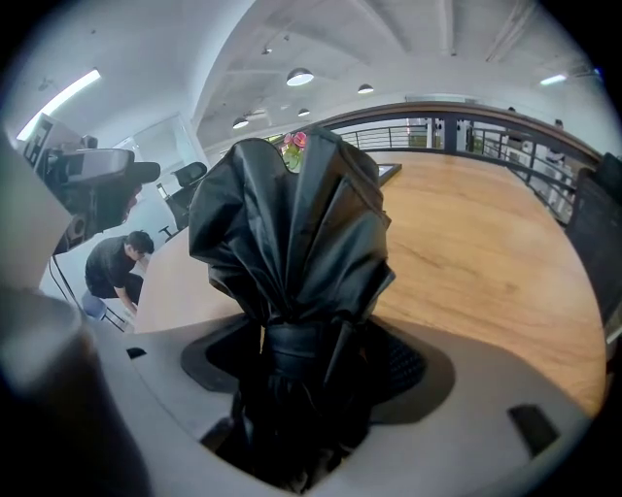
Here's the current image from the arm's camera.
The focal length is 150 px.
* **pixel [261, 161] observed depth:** 8.3 cm
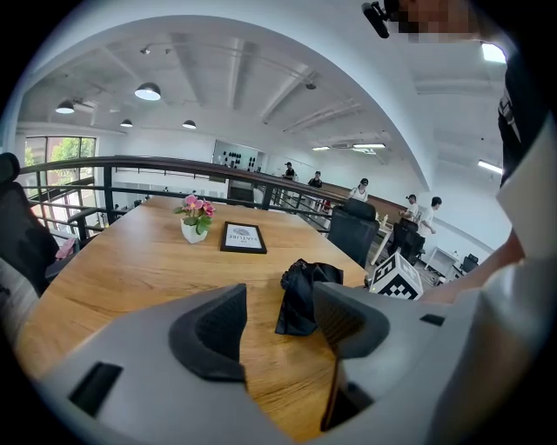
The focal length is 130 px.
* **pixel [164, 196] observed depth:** 65.2 cm
